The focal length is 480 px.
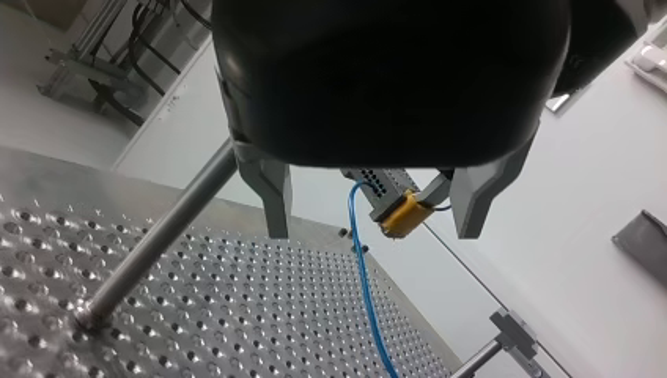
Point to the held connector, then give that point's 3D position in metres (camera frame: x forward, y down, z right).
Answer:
[398,211], at (0.284, 0.005, 0.036)

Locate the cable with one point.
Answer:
(364, 279)

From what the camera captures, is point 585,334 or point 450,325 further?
point 585,334

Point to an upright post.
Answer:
(158,237)

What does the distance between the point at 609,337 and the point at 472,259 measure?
0.373m

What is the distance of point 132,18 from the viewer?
1832 mm

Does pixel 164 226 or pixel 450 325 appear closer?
pixel 164 226

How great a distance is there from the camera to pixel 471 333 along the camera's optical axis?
41.22 inches

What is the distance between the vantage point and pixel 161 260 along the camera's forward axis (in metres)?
0.315

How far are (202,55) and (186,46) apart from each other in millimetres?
373

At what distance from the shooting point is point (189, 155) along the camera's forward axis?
4.977 ft

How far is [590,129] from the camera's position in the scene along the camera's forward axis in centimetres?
123.2

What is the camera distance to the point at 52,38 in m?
2.207

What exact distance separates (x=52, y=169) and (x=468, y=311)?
3.029 ft

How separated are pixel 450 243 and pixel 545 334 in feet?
0.922

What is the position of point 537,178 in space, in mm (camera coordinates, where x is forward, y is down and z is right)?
(1265, -67, 523)

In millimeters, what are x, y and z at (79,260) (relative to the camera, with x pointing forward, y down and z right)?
(260, 31, -141)

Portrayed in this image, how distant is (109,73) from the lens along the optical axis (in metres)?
1.848

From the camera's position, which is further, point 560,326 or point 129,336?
point 560,326

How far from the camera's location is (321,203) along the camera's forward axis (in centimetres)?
126.6
